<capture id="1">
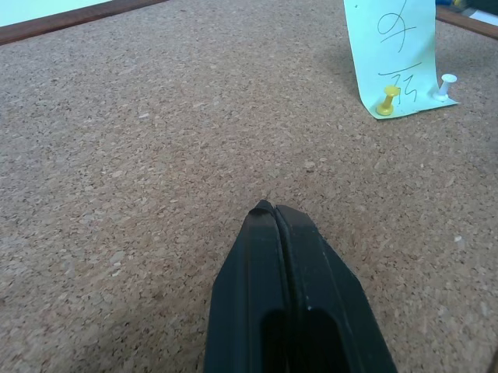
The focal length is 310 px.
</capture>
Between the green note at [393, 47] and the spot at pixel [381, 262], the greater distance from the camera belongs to the green note at [393, 47].
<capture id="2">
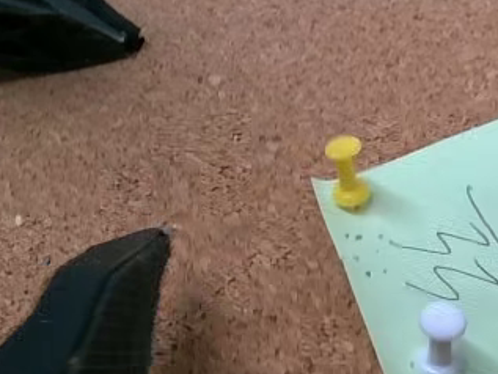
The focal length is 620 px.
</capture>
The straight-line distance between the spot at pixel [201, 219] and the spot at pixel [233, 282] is 1.7 cm.
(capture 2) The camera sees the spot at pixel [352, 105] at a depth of 14.1 cm.
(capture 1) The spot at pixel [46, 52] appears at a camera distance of 16.8 cm.
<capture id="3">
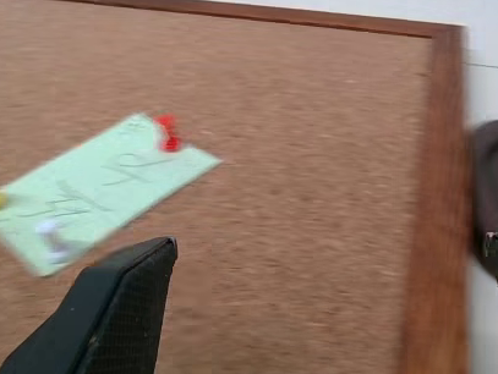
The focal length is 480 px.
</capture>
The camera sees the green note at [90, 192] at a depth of 17.4 cm.
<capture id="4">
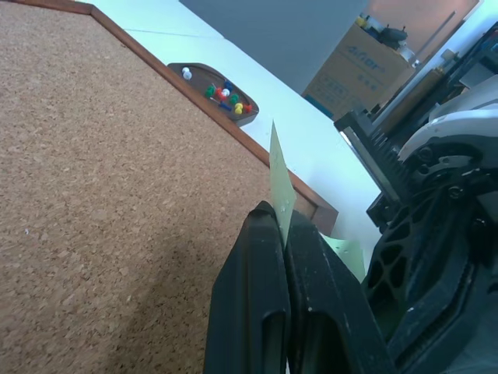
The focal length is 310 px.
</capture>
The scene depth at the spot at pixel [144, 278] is 11.8 cm.
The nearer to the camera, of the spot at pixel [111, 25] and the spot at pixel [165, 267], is the spot at pixel [165, 267].
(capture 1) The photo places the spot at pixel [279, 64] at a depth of 17.2 cm.
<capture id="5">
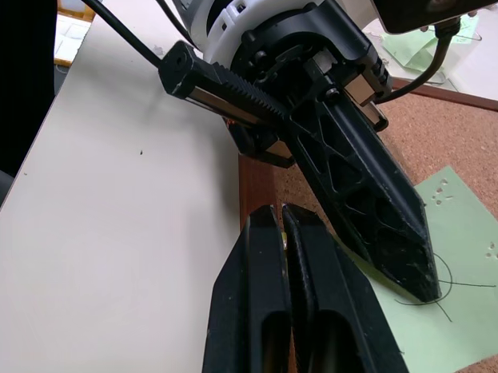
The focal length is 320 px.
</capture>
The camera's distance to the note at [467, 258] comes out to 9.3 cm.
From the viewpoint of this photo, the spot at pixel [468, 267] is 9.2 cm away.
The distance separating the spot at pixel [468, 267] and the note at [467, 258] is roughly 0.3 cm.
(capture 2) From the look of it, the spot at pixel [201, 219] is 12.4 cm from the camera.
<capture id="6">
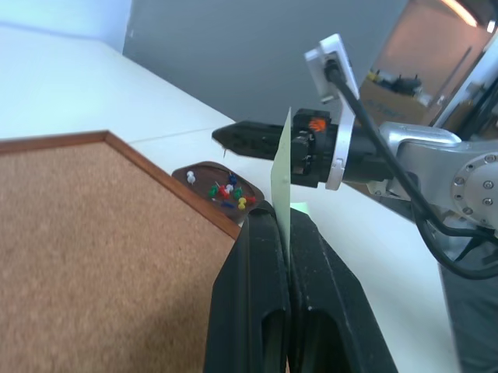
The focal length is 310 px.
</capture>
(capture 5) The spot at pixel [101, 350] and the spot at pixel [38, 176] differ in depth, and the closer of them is the spot at pixel [101, 350].
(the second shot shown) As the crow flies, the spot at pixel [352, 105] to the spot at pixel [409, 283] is 5.1 cm.
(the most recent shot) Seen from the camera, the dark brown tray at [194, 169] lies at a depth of 35.6 cm.
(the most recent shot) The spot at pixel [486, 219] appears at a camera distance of 21.3 cm.
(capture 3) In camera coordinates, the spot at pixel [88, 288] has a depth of 7.5 cm.
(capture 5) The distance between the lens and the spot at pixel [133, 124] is 19.2 cm.
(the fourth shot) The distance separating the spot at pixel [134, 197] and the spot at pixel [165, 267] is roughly 3.9 cm.
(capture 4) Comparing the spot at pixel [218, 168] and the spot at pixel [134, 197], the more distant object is the spot at pixel [218, 168].
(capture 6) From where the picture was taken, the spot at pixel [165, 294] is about 18.9 cm away.
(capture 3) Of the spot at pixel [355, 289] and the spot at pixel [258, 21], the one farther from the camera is the spot at pixel [258, 21].
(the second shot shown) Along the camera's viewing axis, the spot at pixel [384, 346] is 9.7 cm out.
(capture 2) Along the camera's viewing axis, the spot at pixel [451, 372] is 9.1 cm out.
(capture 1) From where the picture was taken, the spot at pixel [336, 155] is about 12.7 cm away.
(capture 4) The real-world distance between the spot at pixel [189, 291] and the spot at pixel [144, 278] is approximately 1.9 cm.
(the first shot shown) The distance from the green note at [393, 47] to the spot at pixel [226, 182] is 11.3 cm.
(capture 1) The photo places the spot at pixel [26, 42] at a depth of 17.4 cm.
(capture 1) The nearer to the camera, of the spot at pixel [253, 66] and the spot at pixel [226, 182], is the spot at pixel [226, 182].
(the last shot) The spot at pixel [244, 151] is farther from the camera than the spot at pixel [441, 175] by 5.7 cm.
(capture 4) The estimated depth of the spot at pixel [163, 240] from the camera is 13.6 cm.
